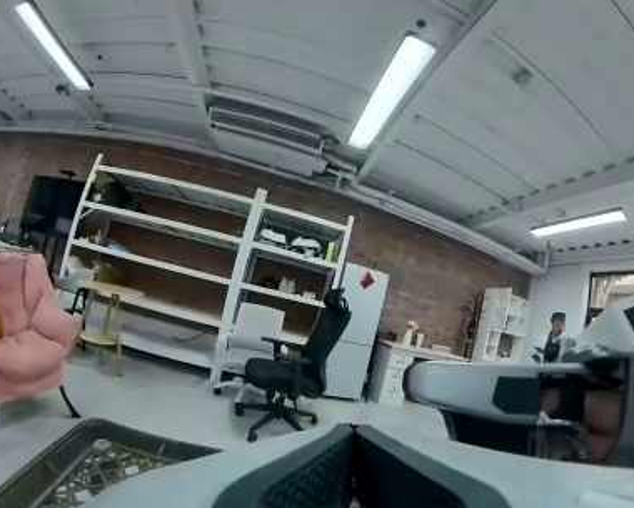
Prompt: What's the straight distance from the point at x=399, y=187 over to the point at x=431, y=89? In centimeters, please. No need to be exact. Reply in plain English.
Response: A straight line from the point at x=399, y=187 to the point at x=431, y=89 would be 191 cm long.

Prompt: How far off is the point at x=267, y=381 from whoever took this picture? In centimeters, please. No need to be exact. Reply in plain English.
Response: The point at x=267, y=381 sits 152 cm from the camera.

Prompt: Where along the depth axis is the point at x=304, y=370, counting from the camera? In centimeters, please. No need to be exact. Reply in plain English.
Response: The range from the camera to the point at x=304, y=370 is 174 cm.

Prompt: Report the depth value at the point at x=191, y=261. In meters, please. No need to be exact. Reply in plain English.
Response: From where the picture was taken, the point at x=191, y=261 is about 3.04 m away.

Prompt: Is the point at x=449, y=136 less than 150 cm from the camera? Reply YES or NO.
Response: NO

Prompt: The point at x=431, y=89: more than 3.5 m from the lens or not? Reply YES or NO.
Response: NO

